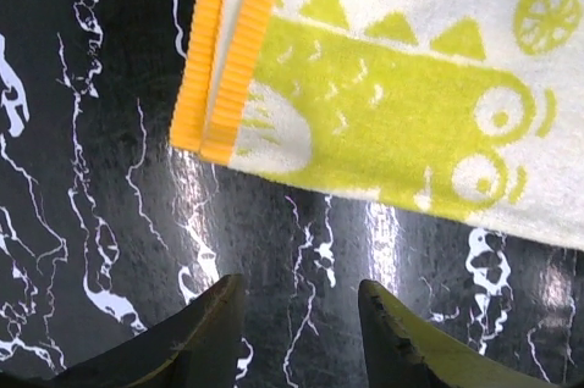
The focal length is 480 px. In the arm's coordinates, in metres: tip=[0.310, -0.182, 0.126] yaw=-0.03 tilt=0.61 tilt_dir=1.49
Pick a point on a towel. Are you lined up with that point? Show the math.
Towel: at (458, 79)
Where the gripper would land if lowered vertically: (296, 213)
Offset right in the image ≈ 0.079 m
Offset up in the image ≈ 0.071 m
Image right, in the arm's axes = (cos(yaw), sin(yaw)) = (cos(-0.03), sin(-0.03)) = (1.000, -0.030)
Image up, in the arm's axes = (-sin(yaw), cos(yaw)) = (0.030, 1.000)
Move = offset right × image right + offset up × image up = 0.079 × (1.000, -0.030) + 0.071 × (0.030, 1.000) = (0.081, 0.069) m
New position = tip + move = (0.310, -0.182) + (0.081, 0.069) = (0.391, -0.113) m
Length of the move = √(0.081² + 0.069²) = 0.106 m
Lined up (within 0.02 m)? 0.106 ≥ 0.02, so no
